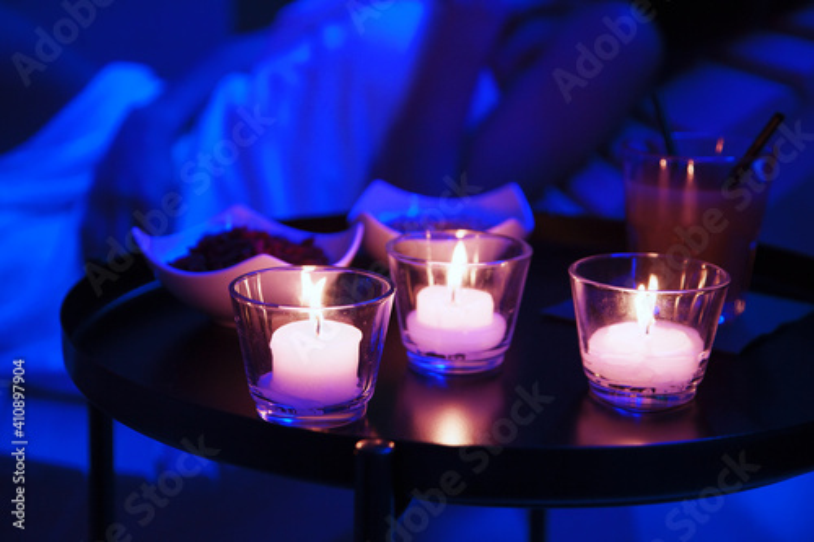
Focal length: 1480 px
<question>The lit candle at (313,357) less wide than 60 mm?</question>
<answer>yes</answer>
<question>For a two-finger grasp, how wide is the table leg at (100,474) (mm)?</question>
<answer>13</answer>
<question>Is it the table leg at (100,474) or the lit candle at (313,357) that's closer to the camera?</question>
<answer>lit candle</answer>
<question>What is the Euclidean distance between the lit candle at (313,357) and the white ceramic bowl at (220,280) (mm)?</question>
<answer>126</answer>
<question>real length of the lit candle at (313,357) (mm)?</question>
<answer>55</answer>
